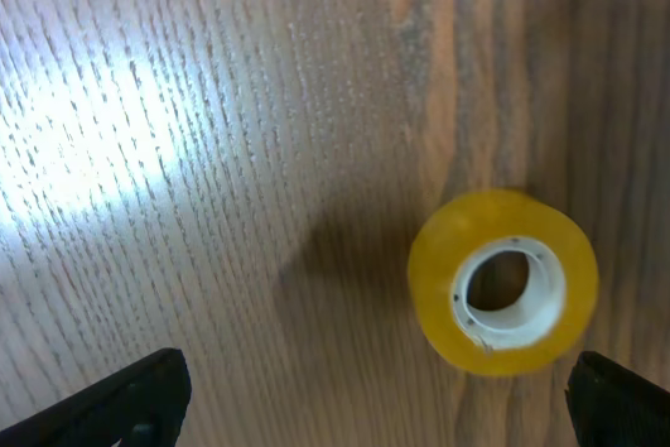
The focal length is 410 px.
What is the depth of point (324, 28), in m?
0.11
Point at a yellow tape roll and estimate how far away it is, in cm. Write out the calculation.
Position in the image: (505, 341)
Opposite edges: (409, 282), (597, 282)
Size in the image = 597 − 409 = 188 px
Actual size ≈ 5.4 cm
Distance from the camera = focal length × actual size ÷ size in the image = 410 × 5.4 ÷ 188 = 11.8 cm
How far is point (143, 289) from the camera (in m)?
0.13
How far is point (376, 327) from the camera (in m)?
0.14
